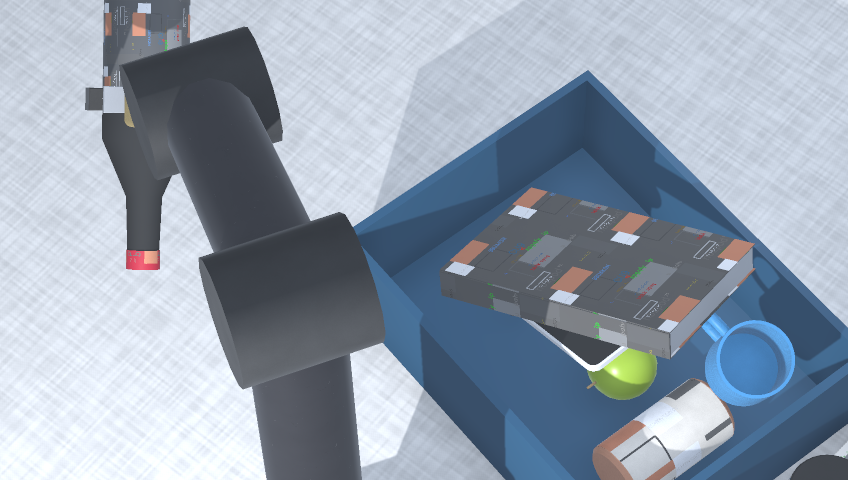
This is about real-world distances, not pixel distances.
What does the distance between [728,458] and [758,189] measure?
38.2 centimetres

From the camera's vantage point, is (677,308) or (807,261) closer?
(677,308)

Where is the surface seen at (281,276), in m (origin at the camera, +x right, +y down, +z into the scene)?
(-0.095, 0.024, 1.795)

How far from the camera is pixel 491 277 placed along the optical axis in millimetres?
2416

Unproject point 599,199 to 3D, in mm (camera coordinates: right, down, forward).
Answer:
(173, -40, 2643)

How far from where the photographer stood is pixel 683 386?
8.105 ft

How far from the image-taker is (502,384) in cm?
253.7

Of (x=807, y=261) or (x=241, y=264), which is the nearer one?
(x=241, y=264)

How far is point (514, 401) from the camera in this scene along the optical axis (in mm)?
2527

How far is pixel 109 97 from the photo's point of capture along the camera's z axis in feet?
7.407

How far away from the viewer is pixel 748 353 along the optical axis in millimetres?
2455

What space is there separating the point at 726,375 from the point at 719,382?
0.204ft

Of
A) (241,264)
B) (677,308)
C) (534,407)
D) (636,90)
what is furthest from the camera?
(636,90)

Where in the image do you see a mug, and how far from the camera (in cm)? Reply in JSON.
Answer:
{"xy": [747, 360], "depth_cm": 245.4}

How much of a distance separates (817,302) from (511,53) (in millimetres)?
470

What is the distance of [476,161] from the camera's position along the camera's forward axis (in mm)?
2544

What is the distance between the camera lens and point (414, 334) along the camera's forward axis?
246.9cm

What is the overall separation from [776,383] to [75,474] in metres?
0.652
